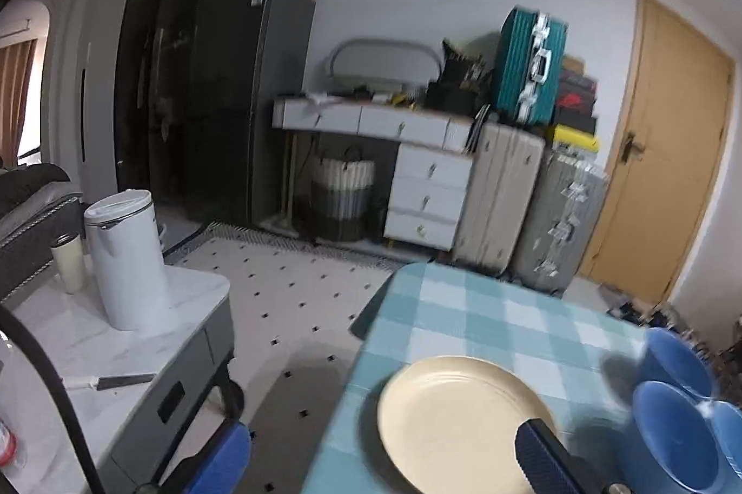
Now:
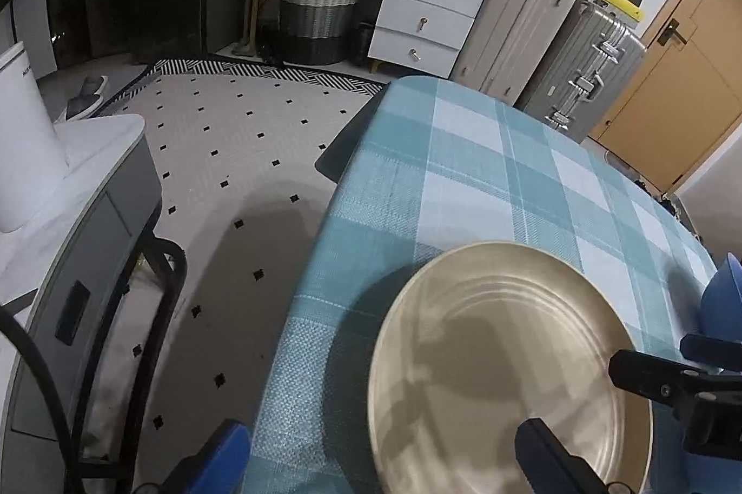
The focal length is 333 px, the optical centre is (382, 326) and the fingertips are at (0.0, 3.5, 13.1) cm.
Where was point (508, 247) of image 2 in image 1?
[454, 359]
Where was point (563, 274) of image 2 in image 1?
[490, 371]
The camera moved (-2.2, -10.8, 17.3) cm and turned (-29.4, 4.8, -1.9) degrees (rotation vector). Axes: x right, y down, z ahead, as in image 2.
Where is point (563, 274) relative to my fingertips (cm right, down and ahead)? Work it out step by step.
Match in image 1: (490, 371)
Lens distortion: too large to triangulate
Depth ≈ 19.8 cm
Right of the camera ≈ 12.1 cm
Down from the camera ≈ -3.5 cm
From the fingertips = (right, down, depth) - fingertips = (12.1, -3.5, 19.8) - (0.0, 3.5, 13.1) = (12.1, -7.0, 6.7) cm
Between the fingers? no
